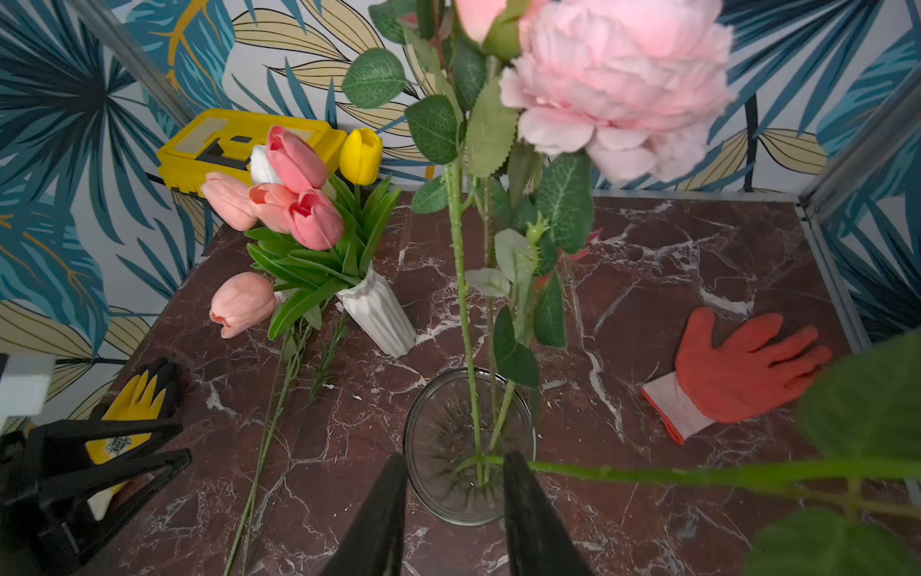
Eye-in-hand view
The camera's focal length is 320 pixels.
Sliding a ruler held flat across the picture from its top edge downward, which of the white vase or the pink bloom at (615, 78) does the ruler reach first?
The pink bloom
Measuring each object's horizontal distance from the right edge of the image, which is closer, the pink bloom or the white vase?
The pink bloom
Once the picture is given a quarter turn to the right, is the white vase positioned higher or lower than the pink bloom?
Higher
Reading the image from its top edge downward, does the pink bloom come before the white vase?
Yes
